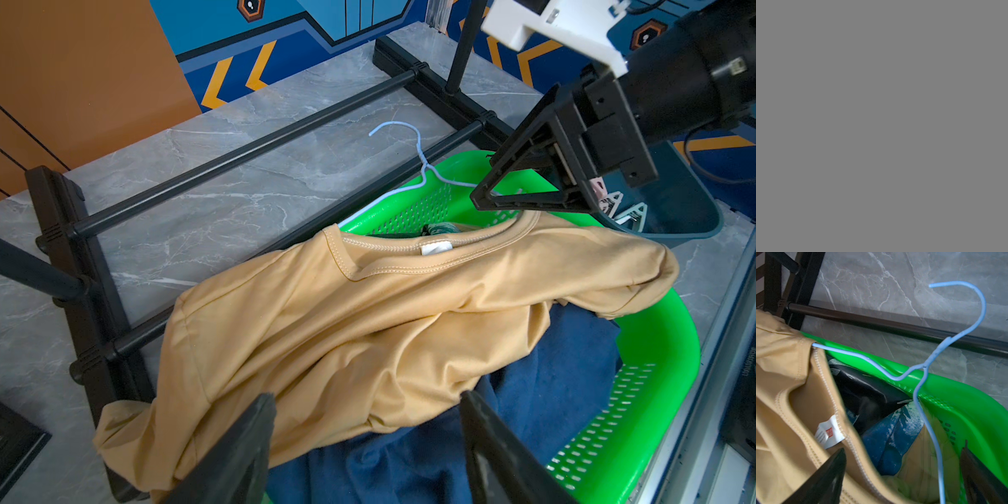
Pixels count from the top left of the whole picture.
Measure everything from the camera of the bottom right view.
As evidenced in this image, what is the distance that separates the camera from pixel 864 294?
290mm

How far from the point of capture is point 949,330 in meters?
0.208

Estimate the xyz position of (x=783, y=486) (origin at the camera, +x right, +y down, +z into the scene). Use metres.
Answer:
(-0.090, 0.095, 0.150)

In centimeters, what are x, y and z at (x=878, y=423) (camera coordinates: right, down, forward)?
(-0.3, 4.5, 15.5)

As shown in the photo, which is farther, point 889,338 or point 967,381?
point 889,338

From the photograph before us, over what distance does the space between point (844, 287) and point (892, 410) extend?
280mm

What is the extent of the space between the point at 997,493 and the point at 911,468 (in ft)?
0.306

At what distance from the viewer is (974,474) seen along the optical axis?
0.071 m

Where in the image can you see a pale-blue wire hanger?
(935, 354)

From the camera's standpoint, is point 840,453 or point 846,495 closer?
point 840,453

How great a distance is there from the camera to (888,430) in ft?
0.484

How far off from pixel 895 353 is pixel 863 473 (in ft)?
0.564

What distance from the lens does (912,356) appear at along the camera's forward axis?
0.230m

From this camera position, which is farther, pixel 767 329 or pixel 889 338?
pixel 889 338

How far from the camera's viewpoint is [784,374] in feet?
0.607

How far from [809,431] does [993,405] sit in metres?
0.157

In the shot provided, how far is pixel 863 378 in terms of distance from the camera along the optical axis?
175 mm

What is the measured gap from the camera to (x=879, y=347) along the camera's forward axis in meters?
0.261
